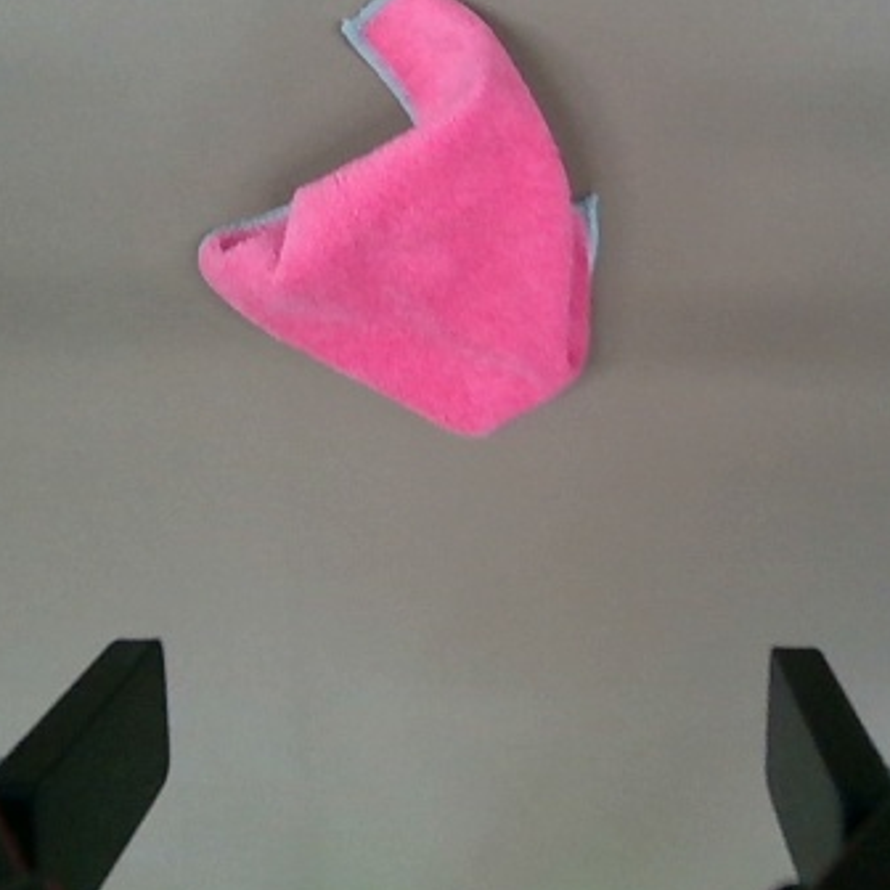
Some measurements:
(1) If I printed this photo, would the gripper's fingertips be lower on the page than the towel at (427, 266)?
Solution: Yes.
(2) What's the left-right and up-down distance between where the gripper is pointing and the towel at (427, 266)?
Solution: Translate 35 mm left and 41 mm up.
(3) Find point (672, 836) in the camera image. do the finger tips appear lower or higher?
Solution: The finger tips are higher in the camera image.
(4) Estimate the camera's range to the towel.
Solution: 422 mm from the camera.
